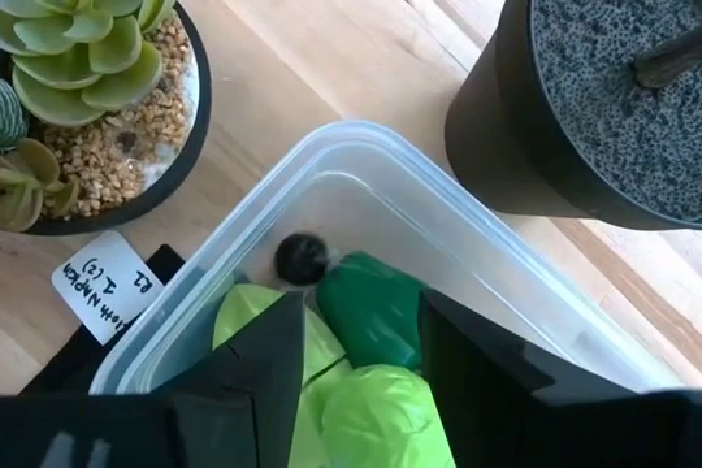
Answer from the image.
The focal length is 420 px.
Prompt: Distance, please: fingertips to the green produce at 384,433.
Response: Around 4.4cm to the green produce at 384,433.

